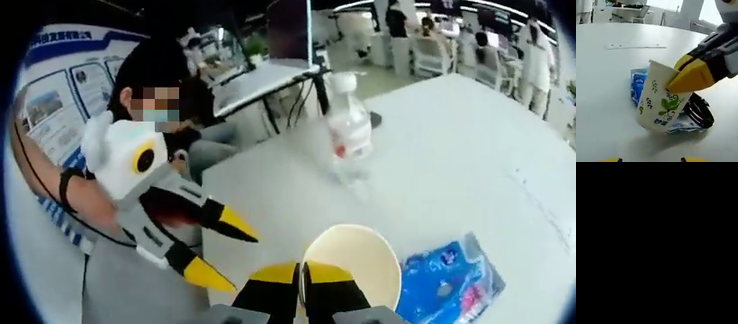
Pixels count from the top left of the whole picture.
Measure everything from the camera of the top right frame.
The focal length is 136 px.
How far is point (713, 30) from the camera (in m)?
2.391
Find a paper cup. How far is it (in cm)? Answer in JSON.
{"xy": [658, 106], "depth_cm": 15.7}
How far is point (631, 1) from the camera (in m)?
4.565
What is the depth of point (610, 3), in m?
2.893
